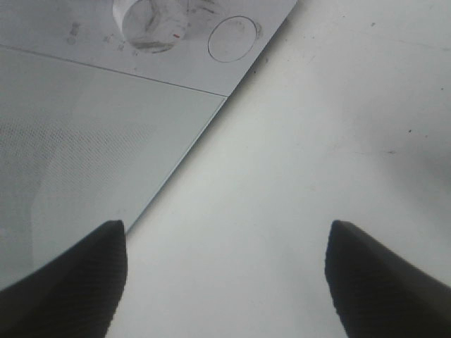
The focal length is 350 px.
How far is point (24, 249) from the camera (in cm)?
35.8
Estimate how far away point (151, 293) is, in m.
0.382
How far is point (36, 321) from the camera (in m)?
0.066
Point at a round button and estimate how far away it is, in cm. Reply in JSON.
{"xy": [232, 39], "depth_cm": 23.9}
